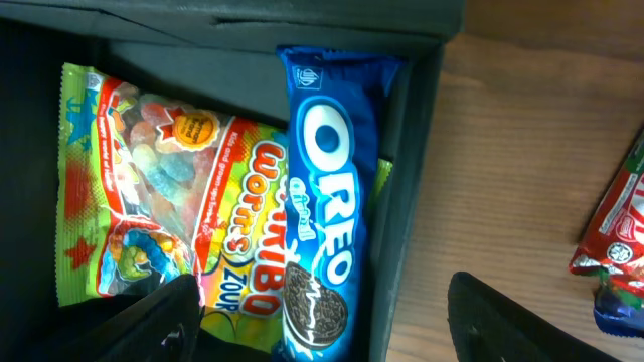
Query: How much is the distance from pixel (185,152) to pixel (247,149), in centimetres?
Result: 3.2 centimetres
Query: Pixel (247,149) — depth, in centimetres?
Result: 17.5 centimetres
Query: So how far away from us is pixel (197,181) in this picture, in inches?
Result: 6.9 inches
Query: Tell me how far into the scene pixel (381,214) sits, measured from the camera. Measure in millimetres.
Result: 169 millimetres
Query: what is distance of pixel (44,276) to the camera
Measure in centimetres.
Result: 18.4 centimetres
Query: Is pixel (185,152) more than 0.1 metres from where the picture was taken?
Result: Yes
